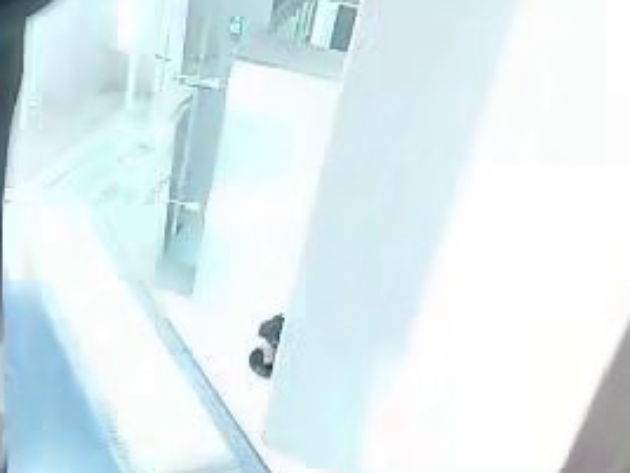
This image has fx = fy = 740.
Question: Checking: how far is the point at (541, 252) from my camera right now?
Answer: Approximately 41.5 cm.

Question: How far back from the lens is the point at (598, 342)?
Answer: That's 32.8 cm.

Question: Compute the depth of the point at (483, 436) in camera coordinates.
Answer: 41.1 cm, roughly.

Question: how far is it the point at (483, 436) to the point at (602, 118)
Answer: Close to 16.4 cm.

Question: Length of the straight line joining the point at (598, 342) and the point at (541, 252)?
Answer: Roughly 9.3 cm in a straight line.

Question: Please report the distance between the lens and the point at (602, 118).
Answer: It's about 39.8 cm away.

